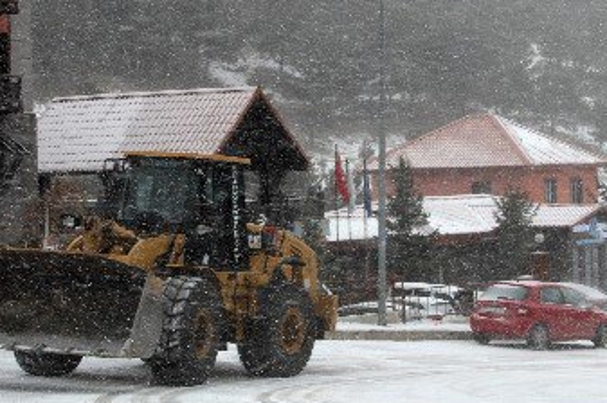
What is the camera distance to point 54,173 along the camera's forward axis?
49276mm

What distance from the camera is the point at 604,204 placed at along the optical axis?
7074 centimetres

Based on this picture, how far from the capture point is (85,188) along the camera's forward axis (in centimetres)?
5033

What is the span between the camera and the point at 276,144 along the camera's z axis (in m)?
49.9

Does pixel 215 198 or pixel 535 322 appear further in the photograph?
pixel 535 322

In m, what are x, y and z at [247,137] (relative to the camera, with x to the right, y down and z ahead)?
(-1.67, -1.91, 49.15)

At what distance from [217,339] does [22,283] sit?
8.19ft

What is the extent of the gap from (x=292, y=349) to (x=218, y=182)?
8.56 ft

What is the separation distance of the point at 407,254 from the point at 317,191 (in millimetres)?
33699

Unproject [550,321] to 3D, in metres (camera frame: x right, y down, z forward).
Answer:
(5.24, 2.54, 34.91)

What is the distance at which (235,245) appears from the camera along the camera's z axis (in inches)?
825

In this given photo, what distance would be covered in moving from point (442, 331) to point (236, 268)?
1620cm

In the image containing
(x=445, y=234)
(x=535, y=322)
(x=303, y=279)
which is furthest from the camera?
(x=445, y=234)

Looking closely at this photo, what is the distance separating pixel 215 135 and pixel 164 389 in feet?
91.2

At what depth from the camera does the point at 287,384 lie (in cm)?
2099

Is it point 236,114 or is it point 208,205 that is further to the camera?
point 236,114

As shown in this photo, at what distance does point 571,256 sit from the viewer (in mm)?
68223

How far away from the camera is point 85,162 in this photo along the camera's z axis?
49.1 metres

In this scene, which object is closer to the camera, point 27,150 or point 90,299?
point 90,299

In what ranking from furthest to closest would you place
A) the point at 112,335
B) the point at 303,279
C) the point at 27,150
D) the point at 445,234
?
the point at 445,234 → the point at 27,150 → the point at 303,279 → the point at 112,335

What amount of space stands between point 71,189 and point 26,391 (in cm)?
2881

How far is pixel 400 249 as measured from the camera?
55.2 metres

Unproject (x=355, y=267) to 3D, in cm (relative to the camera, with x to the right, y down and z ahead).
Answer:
(186, 234, 5856)
